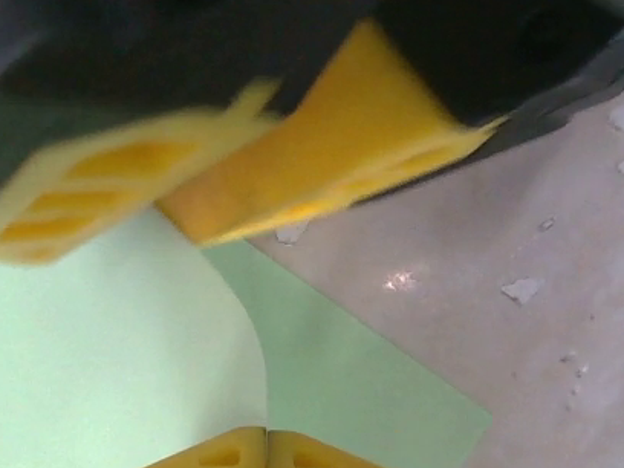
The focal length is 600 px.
Q: Report the depth value at pixel column 395, row 347. [metres] Round it.
A: Looks like 0.14 m.
Q: How far do you reckon pixel column 381, row 459 is from pixel column 604, row 51, in metres? Round it.
A: The distance is about 0.10 m.
Q: Can you tell me which is farther away, pixel column 604, row 51 or pixel column 477, row 195?
A: Pixel column 477, row 195 is deeper.
Q: What depth would a depth sensor at the camera report for pixel column 81, row 269, in metres? Round it.
A: Approximately 0.14 m.
Q: As seen in the photo, which lies farther from the camera: pixel column 344, row 424 or pixel column 393, row 16?
A: Pixel column 344, row 424 is deeper.
Q: Need depth of pixel column 381, row 459 from the camera. [metres] Round it.
A: It's roughly 0.14 m from the lens.
